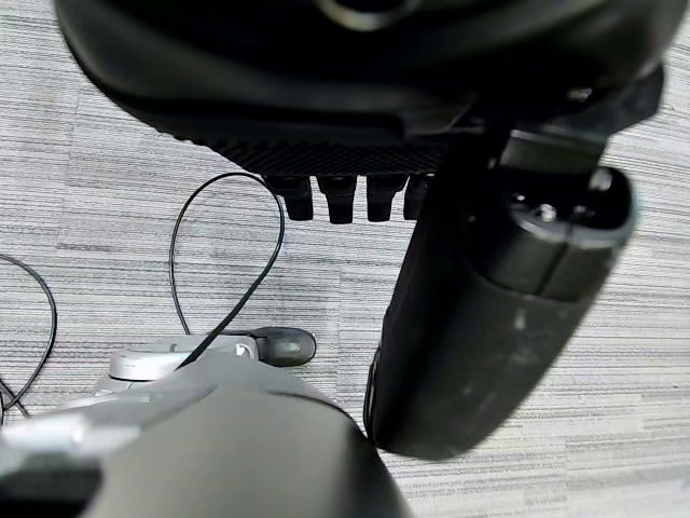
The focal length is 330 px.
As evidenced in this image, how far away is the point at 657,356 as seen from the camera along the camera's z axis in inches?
30.12

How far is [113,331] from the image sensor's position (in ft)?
1.764

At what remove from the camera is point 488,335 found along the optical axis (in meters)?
0.050

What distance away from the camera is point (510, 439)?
0.673 metres

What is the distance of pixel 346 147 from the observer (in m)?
0.064

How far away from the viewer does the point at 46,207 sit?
0.538 metres

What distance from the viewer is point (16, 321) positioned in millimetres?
513

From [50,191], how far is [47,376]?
0.301 meters

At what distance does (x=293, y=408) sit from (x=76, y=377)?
1.938ft

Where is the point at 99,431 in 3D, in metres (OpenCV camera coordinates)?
(-0.079, 0.047, 0.098)

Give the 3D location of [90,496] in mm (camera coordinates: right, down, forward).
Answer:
(-63, 51, 75)

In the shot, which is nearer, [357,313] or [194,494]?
[194,494]

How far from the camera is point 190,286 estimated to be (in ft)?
1.863

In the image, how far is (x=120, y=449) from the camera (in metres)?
0.092

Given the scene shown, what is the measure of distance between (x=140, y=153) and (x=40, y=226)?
0.646ft

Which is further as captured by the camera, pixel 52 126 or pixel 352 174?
pixel 52 126

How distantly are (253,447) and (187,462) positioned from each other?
1.9cm

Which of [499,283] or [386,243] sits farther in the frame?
[386,243]

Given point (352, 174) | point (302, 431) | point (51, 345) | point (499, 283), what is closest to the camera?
point (499, 283)

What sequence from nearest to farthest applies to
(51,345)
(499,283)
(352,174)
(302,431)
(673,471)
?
1. (499,283)
2. (352,174)
3. (302,431)
4. (51,345)
5. (673,471)

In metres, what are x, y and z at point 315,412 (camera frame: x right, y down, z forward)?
(-0.019, 0.055, 0.129)

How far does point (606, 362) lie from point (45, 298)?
1089mm

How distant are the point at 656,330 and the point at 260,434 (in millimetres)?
984
